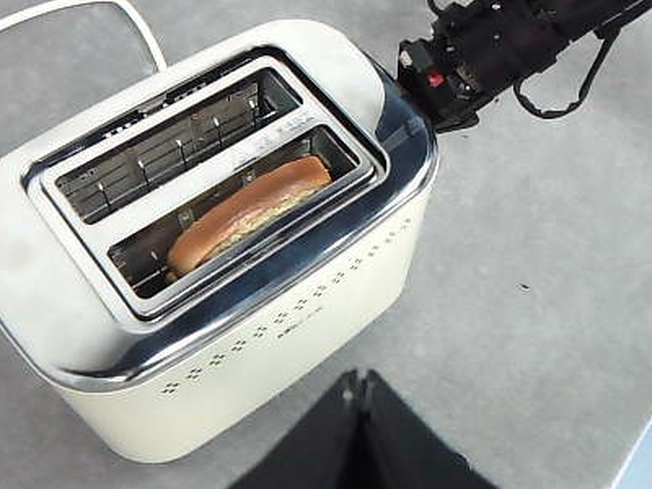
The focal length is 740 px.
<question>Which has the larger distance to the camera, the surface at [162, 258] or the surface at [620, 202]?
A) the surface at [620, 202]
B) the surface at [162, 258]</question>
<answer>A) the surface at [620, 202]</answer>
<question>Between the surface at [185, 17] and the toaster near [266, 302], what's the distance?
A) 0.415 m
B) 0.290 m
C) 0.203 m
D) 0.594 m</question>
<answer>A) 0.415 m</answer>
<question>What distance separates the toaster near [266, 302] from the camera?
A) 0.809 m
B) 0.373 m</question>
<answer>B) 0.373 m</answer>
<question>Given 0.2 m, is the surface at [302, 484] nearer the camera than that?
A) No
B) Yes</question>
<answer>B) Yes</answer>
<question>Along the viewing direction, how far away is the surface at [35, 243]?
A) 0.379 m
B) 0.228 m</question>
<answer>A) 0.379 m</answer>
